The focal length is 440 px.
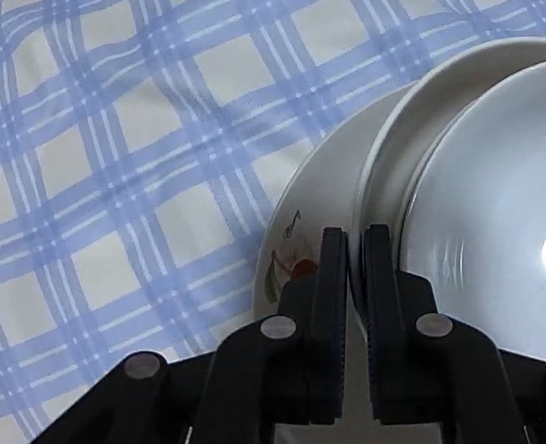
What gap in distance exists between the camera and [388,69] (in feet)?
0.63

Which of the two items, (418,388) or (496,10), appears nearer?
(418,388)

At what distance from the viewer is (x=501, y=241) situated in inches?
5.14

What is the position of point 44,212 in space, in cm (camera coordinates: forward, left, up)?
(19.6, 11.2, -0.1)

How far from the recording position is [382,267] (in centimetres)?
10.1

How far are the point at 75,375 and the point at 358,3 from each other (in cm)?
22.4

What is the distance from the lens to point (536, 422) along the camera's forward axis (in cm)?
6.6

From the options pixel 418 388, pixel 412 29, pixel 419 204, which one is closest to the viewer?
pixel 418 388

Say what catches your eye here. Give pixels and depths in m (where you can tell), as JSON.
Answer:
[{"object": "cherry plate", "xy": [309, 205]}, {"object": "checked tablecloth", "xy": [151, 18], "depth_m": 0.201}, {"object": "white plate", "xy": [403, 126], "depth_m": 0.123}]

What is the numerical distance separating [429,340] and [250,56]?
16.1 cm

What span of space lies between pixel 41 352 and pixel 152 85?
14.0cm

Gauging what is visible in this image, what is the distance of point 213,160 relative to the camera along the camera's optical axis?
0.19 m

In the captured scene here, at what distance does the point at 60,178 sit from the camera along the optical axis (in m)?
0.20

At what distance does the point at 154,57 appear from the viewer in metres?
0.20

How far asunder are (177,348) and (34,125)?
0.13 metres

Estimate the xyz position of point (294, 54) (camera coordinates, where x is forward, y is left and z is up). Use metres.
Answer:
(0.196, -0.009, 0.077)

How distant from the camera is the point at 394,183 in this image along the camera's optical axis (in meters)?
0.13

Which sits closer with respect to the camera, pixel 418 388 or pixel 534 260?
pixel 418 388
